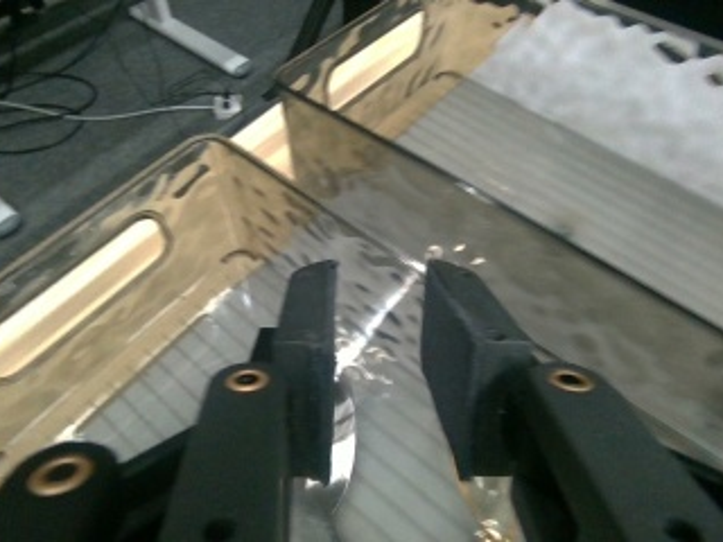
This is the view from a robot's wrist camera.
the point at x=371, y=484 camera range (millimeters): 190
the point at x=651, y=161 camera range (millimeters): 286
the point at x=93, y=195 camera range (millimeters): 1145
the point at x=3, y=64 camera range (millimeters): 1399
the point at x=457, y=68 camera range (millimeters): 331
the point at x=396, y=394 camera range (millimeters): 209
